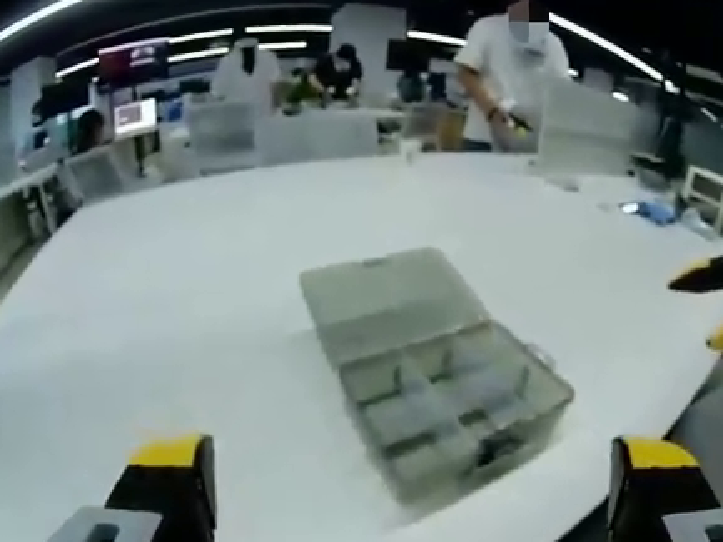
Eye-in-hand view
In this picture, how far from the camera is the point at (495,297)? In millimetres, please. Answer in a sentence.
Along the camera's viewing axis, the point at (495,297) is 448 mm out.
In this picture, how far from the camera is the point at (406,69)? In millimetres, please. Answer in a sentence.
Along the camera's viewing axis, the point at (406,69) is 3389 mm out.
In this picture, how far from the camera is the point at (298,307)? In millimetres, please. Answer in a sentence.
Along the camera's viewing axis, the point at (298,307) is 438 mm out.
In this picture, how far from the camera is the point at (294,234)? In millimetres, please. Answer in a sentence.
Along the camera's viewing axis, the point at (294,234) is 635 mm out.
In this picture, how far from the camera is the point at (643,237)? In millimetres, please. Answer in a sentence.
Along the camera's viewing axis, the point at (643,237) is 663 mm out.
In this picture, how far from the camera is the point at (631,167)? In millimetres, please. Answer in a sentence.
Along the camera's viewing axis, the point at (631,167) is 1332 mm out.
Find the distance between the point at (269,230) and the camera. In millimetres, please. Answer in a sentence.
The point at (269,230) lies at roughly 652 mm from the camera.
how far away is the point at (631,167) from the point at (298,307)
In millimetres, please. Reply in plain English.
Straight-line distance, the point at (298,307) to the point at (631,167): 1760 mm.
